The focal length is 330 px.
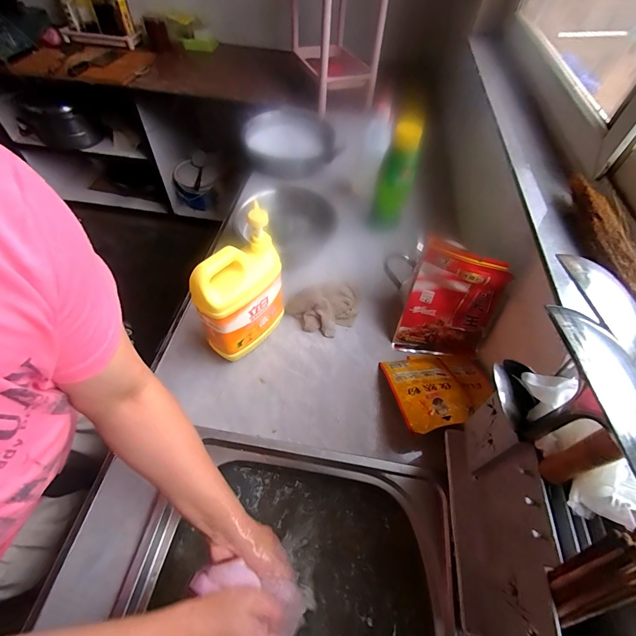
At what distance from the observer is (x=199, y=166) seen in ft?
6.023

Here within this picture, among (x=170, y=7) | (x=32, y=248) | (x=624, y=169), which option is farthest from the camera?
(x=170, y=7)

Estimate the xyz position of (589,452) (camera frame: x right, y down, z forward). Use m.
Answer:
(0.220, 0.109, 0.267)

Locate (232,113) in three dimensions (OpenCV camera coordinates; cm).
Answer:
(-45.8, -109.1, 176.0)

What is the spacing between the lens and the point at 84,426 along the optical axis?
56.2 centimetres

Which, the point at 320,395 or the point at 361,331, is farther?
the point at 361,331

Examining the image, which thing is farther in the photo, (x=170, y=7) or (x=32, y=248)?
(x=170, y=7)

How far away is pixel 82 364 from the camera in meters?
0.274

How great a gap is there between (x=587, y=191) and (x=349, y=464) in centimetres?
54.7

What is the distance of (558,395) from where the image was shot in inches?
11.66

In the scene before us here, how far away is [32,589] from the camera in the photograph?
511 mm

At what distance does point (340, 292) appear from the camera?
685 mm

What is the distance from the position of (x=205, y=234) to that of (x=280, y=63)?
0.964 meters

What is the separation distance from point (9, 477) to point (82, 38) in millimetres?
2233

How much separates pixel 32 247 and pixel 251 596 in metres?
0.394

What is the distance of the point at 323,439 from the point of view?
0.538 meters

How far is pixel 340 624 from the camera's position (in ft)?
1.487

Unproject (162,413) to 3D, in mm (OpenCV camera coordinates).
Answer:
(-178, 109, 376)

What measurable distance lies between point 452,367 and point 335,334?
0.227 meters

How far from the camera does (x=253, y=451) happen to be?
0.529 m

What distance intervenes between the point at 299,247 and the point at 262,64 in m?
1.400

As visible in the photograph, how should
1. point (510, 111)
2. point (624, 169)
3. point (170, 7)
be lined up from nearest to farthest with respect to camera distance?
point (624, 169)
point (510, 111)
point (170, 7)

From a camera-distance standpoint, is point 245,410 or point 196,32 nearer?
point 245,410
